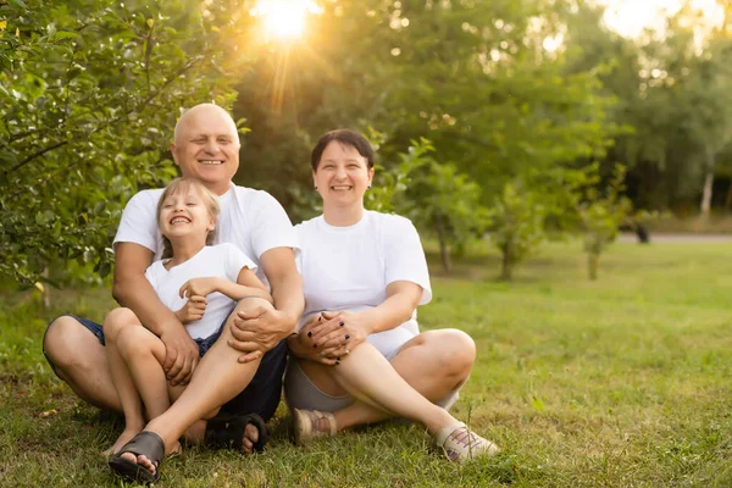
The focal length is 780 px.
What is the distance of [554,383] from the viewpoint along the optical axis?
4.52 meters

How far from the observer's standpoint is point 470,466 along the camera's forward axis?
281 centimetres

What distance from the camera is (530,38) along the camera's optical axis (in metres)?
13.6

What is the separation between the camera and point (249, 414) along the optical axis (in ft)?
10.1

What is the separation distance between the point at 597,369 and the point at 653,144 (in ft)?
77.7

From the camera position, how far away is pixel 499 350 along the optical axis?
5570 millimetres

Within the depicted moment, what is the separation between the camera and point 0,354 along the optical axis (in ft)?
14.8

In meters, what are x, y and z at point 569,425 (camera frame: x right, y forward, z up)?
(0.92, 3.56, -0.82)

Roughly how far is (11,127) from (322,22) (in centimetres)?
558

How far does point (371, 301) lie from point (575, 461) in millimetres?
1033

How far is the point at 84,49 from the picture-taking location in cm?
352

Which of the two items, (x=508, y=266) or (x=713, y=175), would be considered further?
(x=713, y=175)

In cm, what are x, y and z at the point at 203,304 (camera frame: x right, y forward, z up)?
(-61, 292, -22)

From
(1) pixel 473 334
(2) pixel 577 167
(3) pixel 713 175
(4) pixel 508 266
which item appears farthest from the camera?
(3) pixel 713 175

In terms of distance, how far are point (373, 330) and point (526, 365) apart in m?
2.29

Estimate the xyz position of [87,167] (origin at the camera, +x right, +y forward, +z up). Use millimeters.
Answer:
(-1530, 4301, 418)

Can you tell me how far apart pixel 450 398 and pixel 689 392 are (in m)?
1.60

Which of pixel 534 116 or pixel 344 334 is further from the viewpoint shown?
pixel 534 116

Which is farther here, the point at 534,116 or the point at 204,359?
the point at 534,116

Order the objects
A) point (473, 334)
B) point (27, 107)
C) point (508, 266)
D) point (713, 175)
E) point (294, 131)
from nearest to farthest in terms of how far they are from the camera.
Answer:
point (27, 107), point (473, 334), point (294, 131), point (508, 266), point (713, 175)

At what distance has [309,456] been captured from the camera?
2941 millimetres

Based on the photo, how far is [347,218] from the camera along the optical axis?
3.38 m

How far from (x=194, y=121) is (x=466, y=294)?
259 inches
